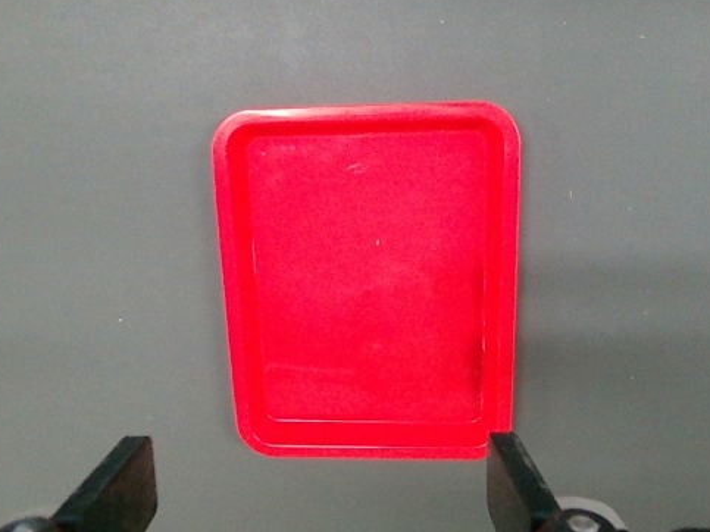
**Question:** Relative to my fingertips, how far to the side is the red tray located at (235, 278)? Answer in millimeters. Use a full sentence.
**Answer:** The lateral offset of the red tray from the gripper fingertips is 105 millimeters left.

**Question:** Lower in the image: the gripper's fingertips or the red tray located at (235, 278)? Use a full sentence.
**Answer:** In the image, the gripper's fingertips appear lower than the red tray located at (235, 278).

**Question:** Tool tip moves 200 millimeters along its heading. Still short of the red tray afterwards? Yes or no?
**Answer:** yes

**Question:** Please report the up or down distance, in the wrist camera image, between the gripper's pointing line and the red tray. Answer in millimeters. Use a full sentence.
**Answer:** To bring the jaws onto the red tray vertically in the wrist view, the gripper should travel 9 millimeters up.

